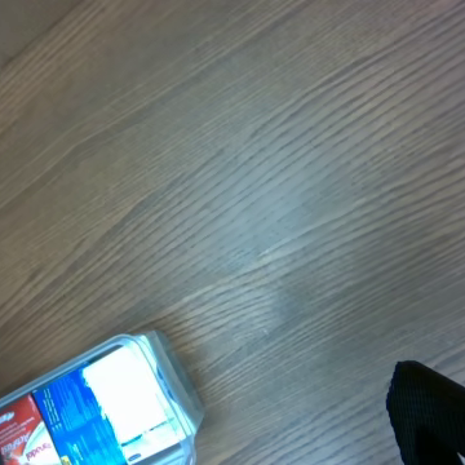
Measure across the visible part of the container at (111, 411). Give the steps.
Physical size: about 23.2 cm
Edge pixels: (1, 398), (198, 398)
Size in the image = 198 - 1 = 197 px
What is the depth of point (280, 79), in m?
0.439
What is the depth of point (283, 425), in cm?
43.0
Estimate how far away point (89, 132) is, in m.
0.502
